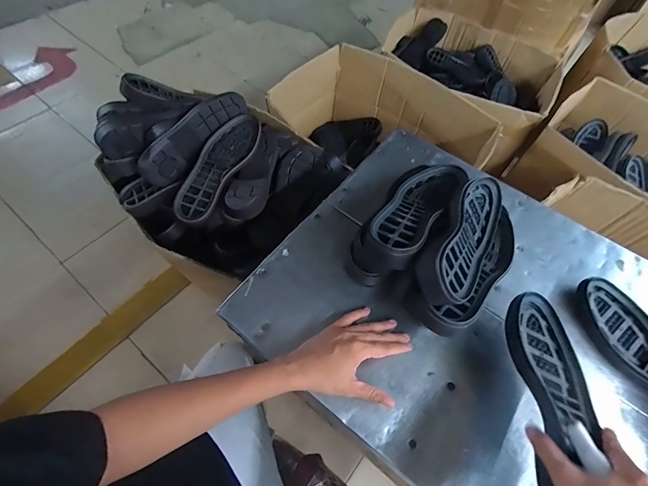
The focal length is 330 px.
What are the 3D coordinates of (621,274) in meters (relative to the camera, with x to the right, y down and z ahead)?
(0.479, 0.050, 0.532)

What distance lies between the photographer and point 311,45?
6.051ft

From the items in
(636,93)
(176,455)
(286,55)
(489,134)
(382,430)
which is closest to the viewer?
(176,455)

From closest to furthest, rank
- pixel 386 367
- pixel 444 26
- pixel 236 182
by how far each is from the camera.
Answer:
pixel 386 367 → pixel 236 182 → pixel 444 26

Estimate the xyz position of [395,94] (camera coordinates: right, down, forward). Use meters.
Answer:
(0.250, -0.519, 1.155)

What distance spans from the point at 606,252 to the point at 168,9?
8.492 feet

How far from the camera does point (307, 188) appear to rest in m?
0.772

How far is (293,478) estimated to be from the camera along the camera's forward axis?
513 millimetres

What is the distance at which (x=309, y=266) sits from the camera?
19.38 inches

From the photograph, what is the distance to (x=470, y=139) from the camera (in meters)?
1.028

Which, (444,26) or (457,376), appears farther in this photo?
(444,26)

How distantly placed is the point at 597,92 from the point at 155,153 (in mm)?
1351

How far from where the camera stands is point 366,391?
15.51 inches

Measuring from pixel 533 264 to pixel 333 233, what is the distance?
1.069ft

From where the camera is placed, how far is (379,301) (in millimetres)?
488

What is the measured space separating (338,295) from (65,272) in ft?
4.065

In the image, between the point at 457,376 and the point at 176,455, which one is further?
the point at 457,376

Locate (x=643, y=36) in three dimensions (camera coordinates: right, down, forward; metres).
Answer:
(1.355, -0.876, 1.401)

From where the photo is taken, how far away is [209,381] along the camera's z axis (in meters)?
0.366

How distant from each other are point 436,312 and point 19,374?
1.452 metres

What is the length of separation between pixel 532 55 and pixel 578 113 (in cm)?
26.9

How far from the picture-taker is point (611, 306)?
0.493 metres

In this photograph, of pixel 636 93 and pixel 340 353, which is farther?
pixel 636 93
